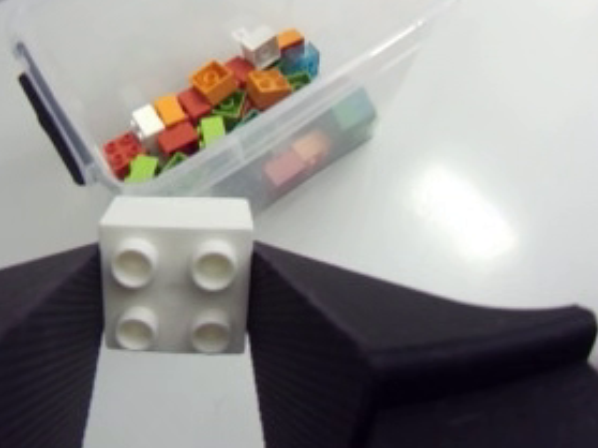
> How much farther from the camera is pixel 524,16 than pixel 200,365? (in cm) Format: JSON
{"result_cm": 19.6}
> Estimate depth: pixel 245,24. (in cm) Format: JSON
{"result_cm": 42.2}
> Straight-line distance, pixel 245,24 to pixel 200,365? (in cm) Format: JSON
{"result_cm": 30.2}
> Give me the depth of pixel 129,337. (in cm) Format: JSON
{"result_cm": 9.8}
